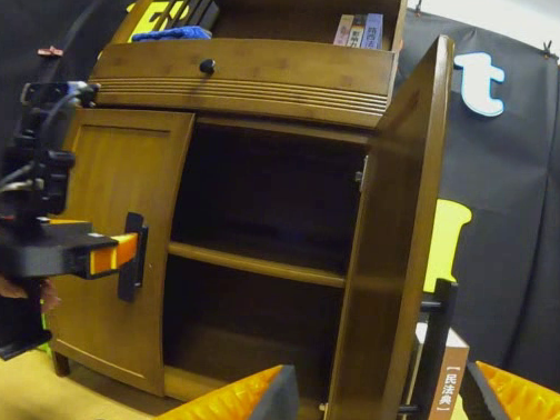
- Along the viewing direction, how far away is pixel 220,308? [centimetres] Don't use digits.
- Ninety-two centimetres.
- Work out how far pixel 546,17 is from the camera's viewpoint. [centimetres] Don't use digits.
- One hundred twenty-four centimetres.
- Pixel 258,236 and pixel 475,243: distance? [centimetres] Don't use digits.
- Sixty-six centimetres.
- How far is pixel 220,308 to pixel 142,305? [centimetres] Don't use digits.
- Forty-one centimetres.
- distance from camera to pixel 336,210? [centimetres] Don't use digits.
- Eighty-eight centimetres.
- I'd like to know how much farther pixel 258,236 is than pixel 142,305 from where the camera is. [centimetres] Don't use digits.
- Thirty-six centimetres.
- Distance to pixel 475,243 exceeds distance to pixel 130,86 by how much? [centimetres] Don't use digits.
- Forty centimetres.
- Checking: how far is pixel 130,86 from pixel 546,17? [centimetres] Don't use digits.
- Two hundred centimetres.
